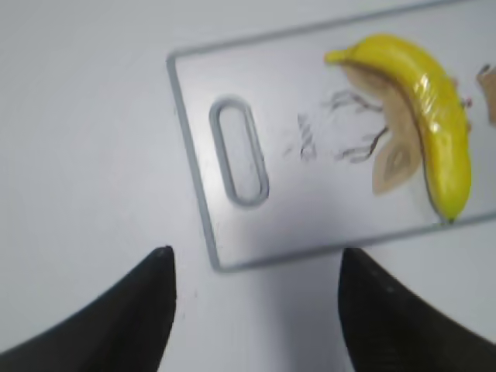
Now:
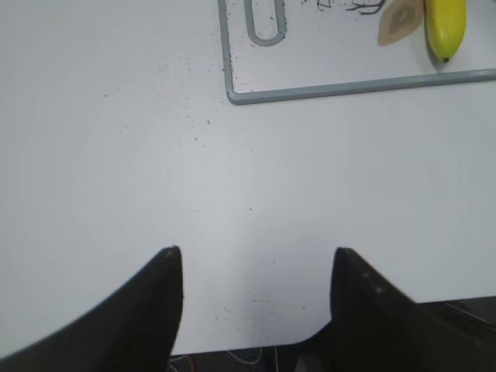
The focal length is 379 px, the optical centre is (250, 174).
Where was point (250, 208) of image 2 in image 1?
out of view
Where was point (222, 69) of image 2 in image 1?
[204, 237]
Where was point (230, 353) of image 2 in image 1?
out of view
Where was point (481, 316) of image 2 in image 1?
out of view
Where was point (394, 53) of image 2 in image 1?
[391, 204]
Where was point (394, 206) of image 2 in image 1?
out of view
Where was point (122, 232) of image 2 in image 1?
out of view
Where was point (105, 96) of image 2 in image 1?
hidden
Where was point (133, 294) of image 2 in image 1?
on the gripper
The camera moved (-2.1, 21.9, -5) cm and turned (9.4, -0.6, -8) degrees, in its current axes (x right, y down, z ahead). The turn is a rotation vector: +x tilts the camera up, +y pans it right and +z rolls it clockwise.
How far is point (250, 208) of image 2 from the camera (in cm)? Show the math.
Match in image 1: out of view, so can't triangulate
Depth ≈ 35.8 cm
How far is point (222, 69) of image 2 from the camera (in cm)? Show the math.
Match in image 1: (204, 237)
Lens distortion: small
With the camera's turn undone = (204, 237) rotated by (-9.4, 0.6, 8) degrees = (193, 296)
Disparity in y = 296 − 69 = 227 px
Pixels from centre = 296 − 174 = 122 px
Depth = (focal length × move down − pixels from centre × move ahead) ÷ disparity = (379 × 21.9 − 122 × (-5)) ÷ 227 = (8300.1 − (-610)) ÷ 227 = 8910.1 ÷ 227 = 39.3 cm
